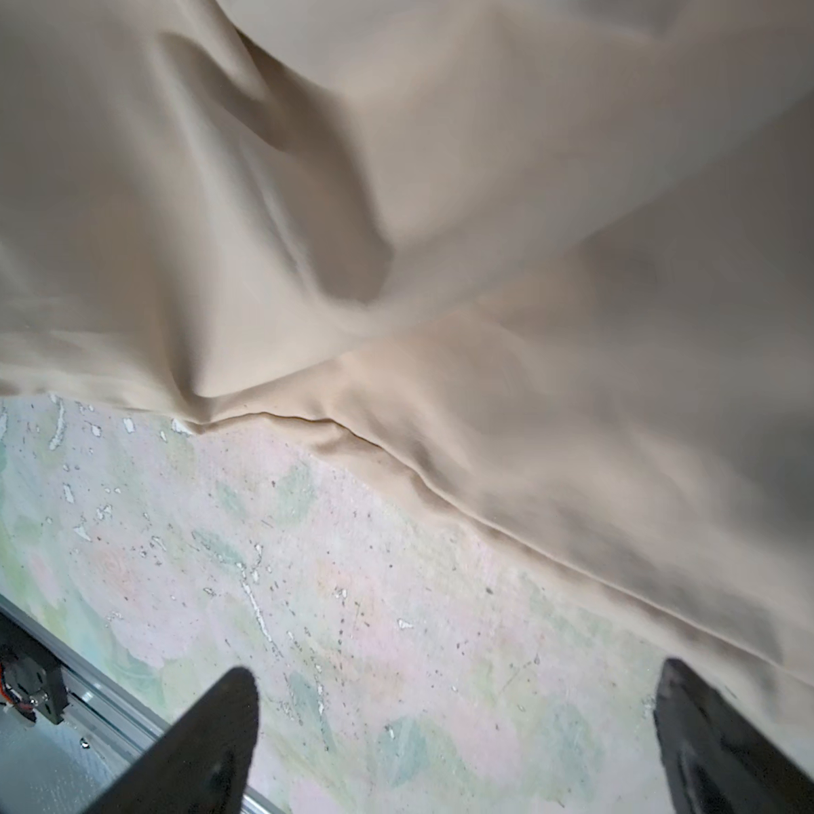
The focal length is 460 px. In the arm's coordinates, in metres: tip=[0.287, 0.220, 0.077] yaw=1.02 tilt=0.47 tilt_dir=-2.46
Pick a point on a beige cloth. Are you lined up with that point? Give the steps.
Beige cloth: pixel (760, 405)
Going straight down, the gripper lands at: (527, 531)
Gap right in the image ≈ 0.056 m
Gap up in the image ≈ 0.046 m
Image right, in the arm's axes = (cos(yaw), sin(yaw)) = (cos(1.02), sin(1.02)) = (0.523, 0.852)
Image up, in the arm's axes = (-sin(yaw), cos(yaw)) = (-0.852, 0.523)
Move = gap right × image right + gap up × image up = 0.056 × (0.523, 0.852) + 0.046 × (-0.852, 0.523) = (-0.010, 0.072) m
Target = tip + move = (0.287, 0.220) + (-0.010, 0.072) = (0.277, 0.292) m
Length of the move = √((-0.010)² + 0.072²) = 0.073 m
Lined up (within 0.02 m)? 0.073 ≥ 0.02, so no
